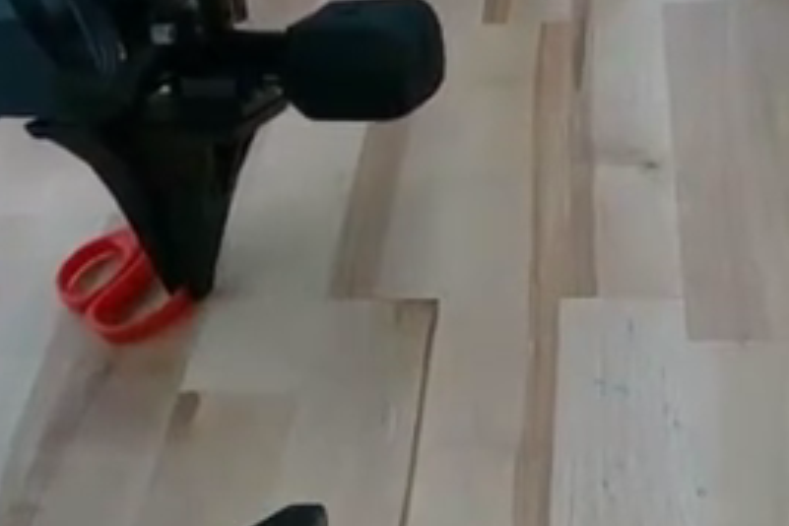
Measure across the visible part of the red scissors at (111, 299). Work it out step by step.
Actual span ~ 3.4 cm
Edges: (86, 323), (151, 263)
Span in pixels = sqrt((151 - 86)**2 + (323 - 263)**2) = 88 px
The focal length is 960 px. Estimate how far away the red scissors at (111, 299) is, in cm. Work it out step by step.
Distance from the camera = focal length * actual span / span in pixels = 960 * 3.4 / 88 = 37.1 cm
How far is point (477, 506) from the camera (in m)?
0.294
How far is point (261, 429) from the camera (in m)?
0.321
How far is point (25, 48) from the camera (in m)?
0.250
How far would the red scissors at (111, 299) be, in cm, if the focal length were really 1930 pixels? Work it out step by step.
Distance from the camera = focal length * actual span / span in pixels = 1930 * 3.4 / 88 = 74.6 cm
